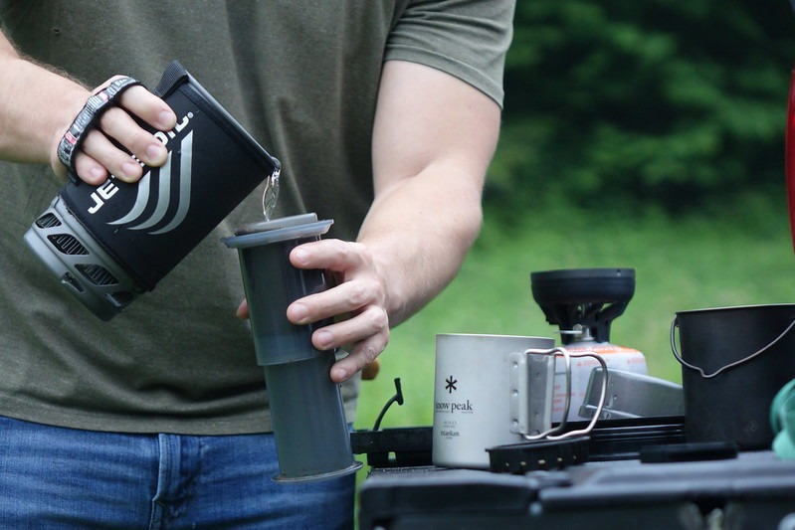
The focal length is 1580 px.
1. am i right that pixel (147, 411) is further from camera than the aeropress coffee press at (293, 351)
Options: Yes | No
Yes
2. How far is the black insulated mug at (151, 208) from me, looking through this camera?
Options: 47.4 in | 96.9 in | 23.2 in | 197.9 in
47.4 in
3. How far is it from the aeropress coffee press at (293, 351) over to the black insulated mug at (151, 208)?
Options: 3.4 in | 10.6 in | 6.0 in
6.0 in
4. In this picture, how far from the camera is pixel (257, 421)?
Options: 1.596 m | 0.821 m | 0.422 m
1.596 m
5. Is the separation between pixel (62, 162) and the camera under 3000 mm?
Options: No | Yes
Yes
